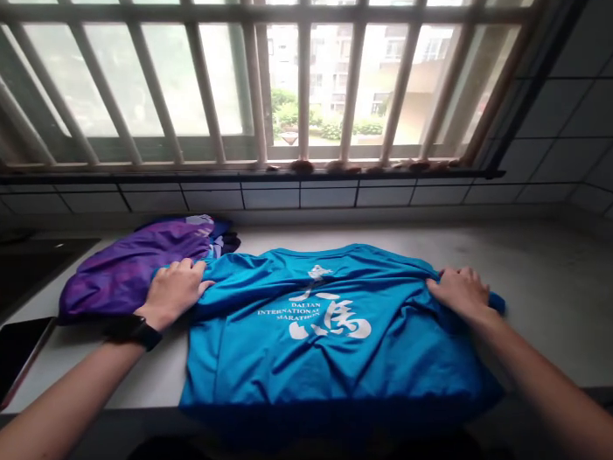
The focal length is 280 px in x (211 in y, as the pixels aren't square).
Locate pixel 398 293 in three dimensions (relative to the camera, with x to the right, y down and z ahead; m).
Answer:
(0.168, 0.154, 0.512)

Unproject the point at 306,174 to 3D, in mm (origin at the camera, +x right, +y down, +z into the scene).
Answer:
(-1, -181, 678)

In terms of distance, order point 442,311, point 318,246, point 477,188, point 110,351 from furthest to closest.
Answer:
point 477,188
point 318,246
point 442,311
point 110,351

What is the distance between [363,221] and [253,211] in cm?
32.2

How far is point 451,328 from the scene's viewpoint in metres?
0.441

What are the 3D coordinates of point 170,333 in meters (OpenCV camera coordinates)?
(-0.211, 0.213, 0.420)

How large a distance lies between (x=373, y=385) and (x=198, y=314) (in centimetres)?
28.9

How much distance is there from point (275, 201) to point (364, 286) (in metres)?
0.369

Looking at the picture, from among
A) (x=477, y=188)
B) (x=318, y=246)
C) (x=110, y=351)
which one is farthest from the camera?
(x=477, y=188)

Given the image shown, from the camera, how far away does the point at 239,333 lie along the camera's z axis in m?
0.430

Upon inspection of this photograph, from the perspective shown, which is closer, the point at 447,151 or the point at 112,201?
the point at 112,201

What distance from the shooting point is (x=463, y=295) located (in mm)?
438

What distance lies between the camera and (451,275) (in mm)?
488

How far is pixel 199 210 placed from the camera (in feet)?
2.398

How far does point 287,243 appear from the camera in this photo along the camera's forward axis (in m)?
0.682

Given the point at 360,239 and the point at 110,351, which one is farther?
the point at 360,239

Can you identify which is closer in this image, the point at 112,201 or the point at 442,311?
the point at 442,311

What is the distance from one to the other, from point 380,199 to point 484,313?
1.462 ft

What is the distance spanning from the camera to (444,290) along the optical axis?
0.461 meters

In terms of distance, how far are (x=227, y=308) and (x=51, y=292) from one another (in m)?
0.364

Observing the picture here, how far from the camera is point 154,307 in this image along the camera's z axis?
0.366 m

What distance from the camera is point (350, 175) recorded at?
690 mm

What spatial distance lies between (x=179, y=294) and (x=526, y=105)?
81.8cm
